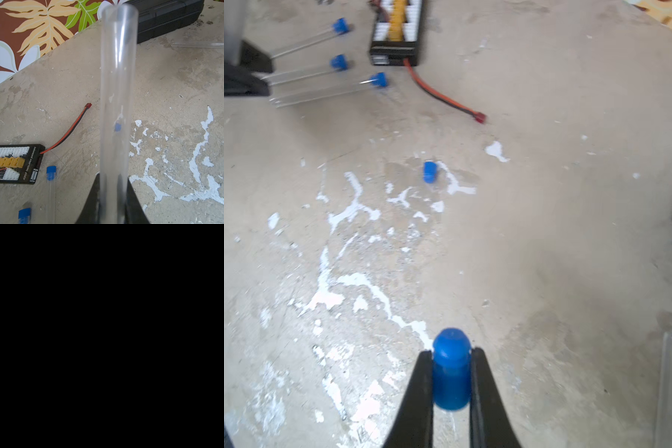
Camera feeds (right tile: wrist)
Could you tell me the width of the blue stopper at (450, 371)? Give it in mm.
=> 13 mm.
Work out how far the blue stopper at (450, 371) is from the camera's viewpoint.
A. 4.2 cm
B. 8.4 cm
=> B
